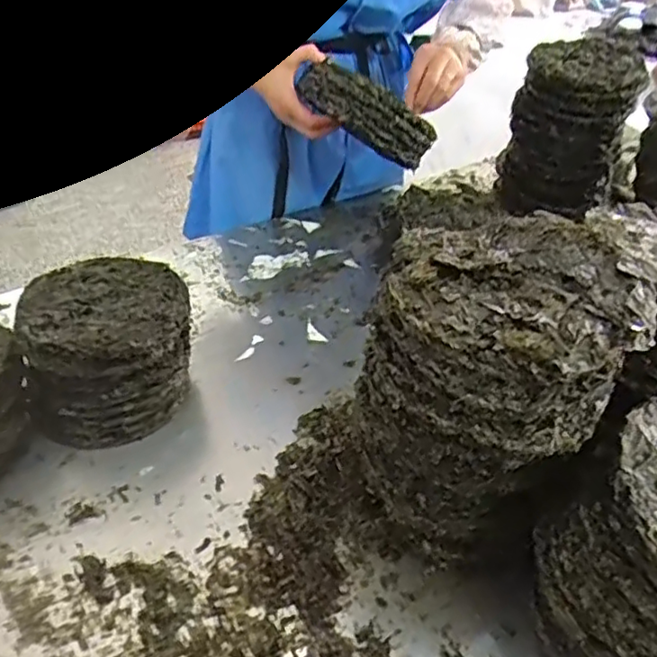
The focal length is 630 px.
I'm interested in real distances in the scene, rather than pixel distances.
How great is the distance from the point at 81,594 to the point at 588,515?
0.498 meters

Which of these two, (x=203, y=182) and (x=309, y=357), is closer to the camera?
(x=309, y=357)

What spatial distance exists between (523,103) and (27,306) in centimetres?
99.9

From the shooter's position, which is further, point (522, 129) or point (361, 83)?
point (522, 129)

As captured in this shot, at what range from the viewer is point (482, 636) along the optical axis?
0.631m

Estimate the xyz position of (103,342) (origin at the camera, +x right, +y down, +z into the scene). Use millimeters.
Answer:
(-256, 16, 713)

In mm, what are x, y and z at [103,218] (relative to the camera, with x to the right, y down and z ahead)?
(-966, -474, 2694)

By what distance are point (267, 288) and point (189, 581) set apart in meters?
0.531

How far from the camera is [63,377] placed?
73.6 cm

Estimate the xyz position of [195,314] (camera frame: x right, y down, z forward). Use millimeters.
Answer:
(-211, -22, 997)

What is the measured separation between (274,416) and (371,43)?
66.3 centimetres

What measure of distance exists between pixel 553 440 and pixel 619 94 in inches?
36.36

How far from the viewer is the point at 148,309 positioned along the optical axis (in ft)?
2.538

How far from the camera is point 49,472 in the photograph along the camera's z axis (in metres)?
0.756

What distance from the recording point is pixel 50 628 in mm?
613

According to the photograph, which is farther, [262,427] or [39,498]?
[262,427]

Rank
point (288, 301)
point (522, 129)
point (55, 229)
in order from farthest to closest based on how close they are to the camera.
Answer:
point (55, 229), point (522, 129), point (288, 301)

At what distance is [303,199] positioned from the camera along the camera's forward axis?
48.69 inches

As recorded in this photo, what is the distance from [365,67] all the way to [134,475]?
0.788m

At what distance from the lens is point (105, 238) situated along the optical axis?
264.9 centimetres

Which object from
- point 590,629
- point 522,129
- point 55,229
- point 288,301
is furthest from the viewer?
point 55,229

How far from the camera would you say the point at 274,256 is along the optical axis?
1137mm

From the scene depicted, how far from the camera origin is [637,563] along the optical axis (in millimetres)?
485
